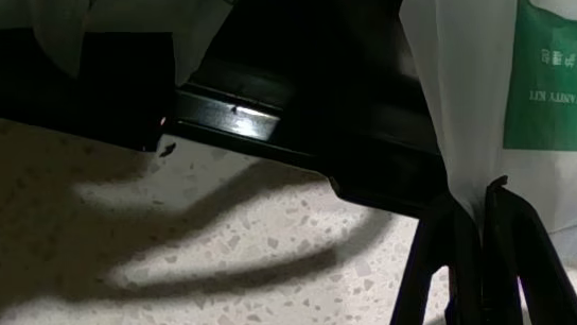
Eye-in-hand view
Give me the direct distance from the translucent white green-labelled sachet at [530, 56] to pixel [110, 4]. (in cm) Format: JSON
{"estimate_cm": 9.4}
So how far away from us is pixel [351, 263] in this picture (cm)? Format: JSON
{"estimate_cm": 23.7}
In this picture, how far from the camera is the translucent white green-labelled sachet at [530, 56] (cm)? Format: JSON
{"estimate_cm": 13.6}
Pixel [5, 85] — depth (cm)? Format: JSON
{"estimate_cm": 16.2}
